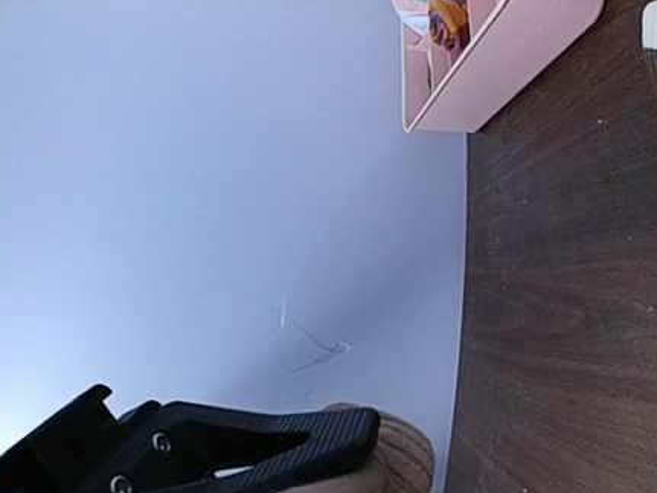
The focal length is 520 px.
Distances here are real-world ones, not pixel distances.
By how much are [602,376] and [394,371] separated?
0.36m

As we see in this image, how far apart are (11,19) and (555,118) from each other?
2.397 ft

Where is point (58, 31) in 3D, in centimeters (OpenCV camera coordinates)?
(-37.7, -31.6, 62.7)

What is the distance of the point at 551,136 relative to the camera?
0.40m

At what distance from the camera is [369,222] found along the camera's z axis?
25.50 inches

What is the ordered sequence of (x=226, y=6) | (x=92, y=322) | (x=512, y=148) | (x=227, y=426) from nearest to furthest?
(x=227, y=426) < (x=512, y=148) < (x=92, y=322) < (x=226, y=6)

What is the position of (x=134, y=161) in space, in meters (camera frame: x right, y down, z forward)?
(-0.245, -0.112, 0.624)

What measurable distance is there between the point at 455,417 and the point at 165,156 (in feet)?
1.57

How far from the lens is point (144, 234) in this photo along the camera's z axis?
2.030ft

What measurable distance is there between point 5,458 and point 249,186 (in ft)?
1.78

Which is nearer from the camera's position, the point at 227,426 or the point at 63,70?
the point at 227,426

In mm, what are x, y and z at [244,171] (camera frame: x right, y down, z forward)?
(-104, -94, 638)

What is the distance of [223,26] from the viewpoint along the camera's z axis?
653 mm

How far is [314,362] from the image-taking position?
2.069 ft

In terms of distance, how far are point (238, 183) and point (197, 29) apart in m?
0.23

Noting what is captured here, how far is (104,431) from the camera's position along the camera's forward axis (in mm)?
140

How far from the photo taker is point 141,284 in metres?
0.61

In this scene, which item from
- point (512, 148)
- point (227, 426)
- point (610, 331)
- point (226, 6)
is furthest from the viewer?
point (226, 6)

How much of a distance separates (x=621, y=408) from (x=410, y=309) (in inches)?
14.76

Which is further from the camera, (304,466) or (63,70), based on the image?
(63,70)

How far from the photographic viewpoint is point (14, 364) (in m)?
0.59

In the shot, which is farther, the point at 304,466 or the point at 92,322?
the point at 92,322

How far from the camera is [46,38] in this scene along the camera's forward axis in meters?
0.62
